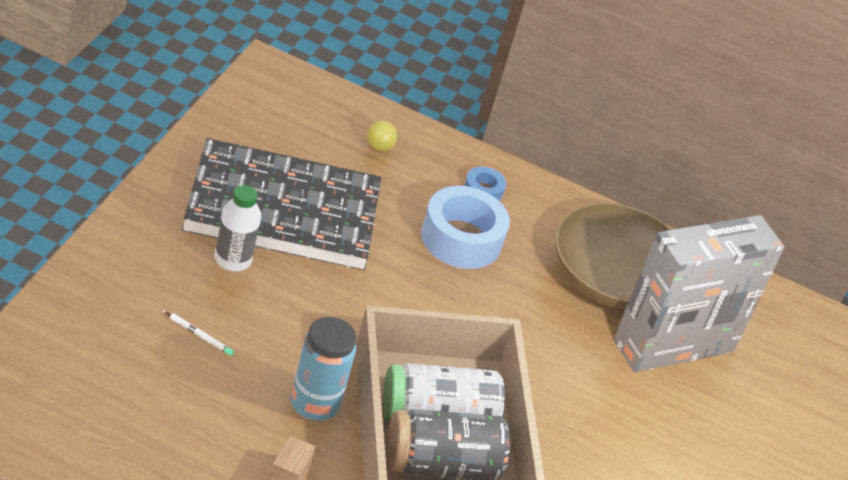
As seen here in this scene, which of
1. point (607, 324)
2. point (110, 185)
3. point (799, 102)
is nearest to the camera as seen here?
point (607, 324)

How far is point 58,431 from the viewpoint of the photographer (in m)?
2.165

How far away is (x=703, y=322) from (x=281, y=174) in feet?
1.999

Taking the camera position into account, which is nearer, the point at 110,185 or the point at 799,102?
the point at 799,102

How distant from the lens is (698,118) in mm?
3484

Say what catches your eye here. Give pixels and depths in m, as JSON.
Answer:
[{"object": "box", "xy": [697, 292], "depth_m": 2.357}, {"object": "book", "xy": [288, 202], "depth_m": 2.497}]

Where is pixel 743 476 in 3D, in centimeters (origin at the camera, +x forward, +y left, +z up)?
(234.2, -40.7, -30.1)

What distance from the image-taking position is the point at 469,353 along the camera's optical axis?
2.377 metres

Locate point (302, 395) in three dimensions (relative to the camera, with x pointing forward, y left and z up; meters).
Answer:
(2.232, 0.147, -0.189)

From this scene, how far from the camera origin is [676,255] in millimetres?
2307

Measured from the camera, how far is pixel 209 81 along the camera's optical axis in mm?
3906

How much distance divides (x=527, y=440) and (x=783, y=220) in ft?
4.795

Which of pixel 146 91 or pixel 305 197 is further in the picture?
pixel 146 91

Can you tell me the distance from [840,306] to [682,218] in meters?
1.035

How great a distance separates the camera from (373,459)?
85.19 inches

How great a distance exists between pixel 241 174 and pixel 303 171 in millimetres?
89

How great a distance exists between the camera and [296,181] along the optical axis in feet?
8.303

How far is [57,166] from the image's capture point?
142.65 inches
